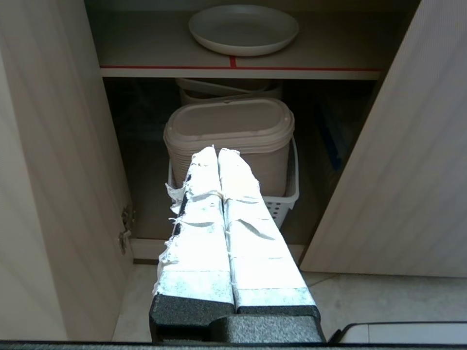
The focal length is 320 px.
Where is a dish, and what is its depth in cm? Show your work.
Pixel: (243, 29)
Endpoints: (189, 30), (299, 30)
Apparent size = 299 - 189 = 110 px
Real size ≈ 19.9 cm
Depth = focal length * real size / apparent size = 320 * 19.9 / 110 = 57.9 cm
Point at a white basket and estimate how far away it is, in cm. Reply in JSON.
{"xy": [285, 199], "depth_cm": 60.9}
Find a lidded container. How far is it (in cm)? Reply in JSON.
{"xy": [229, 131], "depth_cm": 56.4}
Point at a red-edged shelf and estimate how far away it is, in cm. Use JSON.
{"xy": [151, 46], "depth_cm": 58.5}
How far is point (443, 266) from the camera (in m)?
0.687
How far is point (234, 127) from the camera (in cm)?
57.1
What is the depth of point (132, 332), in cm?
70.4
